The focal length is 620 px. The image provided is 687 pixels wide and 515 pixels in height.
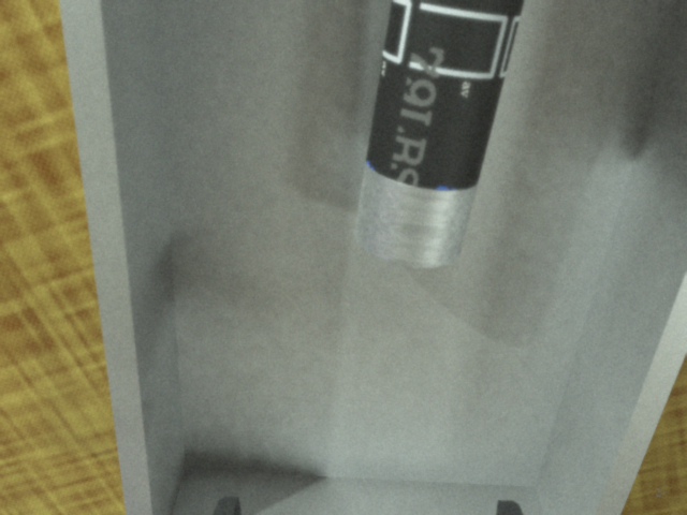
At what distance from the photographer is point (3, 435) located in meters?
0.161

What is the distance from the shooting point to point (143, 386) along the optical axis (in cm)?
11.7

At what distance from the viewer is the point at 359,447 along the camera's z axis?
0.160m

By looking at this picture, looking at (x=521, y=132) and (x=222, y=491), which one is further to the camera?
(x=222, y=491)

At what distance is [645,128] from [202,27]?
0.087 metres

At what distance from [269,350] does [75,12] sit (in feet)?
0.277

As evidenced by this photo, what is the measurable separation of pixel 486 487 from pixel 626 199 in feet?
0.281

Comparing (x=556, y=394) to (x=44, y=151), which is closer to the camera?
(x=44, y=151)

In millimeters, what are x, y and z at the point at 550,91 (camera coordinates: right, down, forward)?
(39, -32, 117)

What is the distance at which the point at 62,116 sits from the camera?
122 millimetres

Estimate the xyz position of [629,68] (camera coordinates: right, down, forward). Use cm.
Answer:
(5.4, -3.6, 11.6)

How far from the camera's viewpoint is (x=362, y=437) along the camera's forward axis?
0.518 ft

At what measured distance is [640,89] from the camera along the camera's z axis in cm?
11.7

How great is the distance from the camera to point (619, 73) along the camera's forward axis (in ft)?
0.381

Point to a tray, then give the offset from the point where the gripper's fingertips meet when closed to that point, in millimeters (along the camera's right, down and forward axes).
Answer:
(342, 334), offset (-4, -27, 35)

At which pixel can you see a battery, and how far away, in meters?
(433, 126), 0.099 meters

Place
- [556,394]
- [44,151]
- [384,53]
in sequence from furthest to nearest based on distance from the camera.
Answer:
[556,394], [44,151], [384,53]

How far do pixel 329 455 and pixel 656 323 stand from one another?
0.087 m

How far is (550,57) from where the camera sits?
0.115 m
